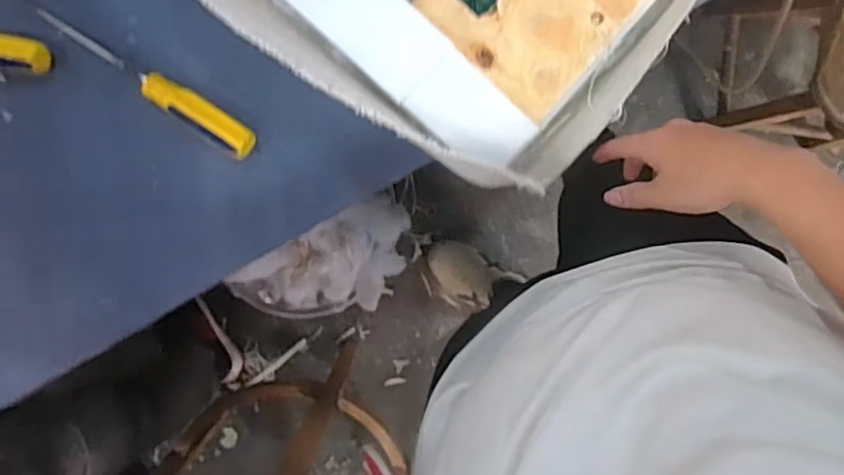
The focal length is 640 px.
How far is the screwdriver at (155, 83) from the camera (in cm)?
61.8
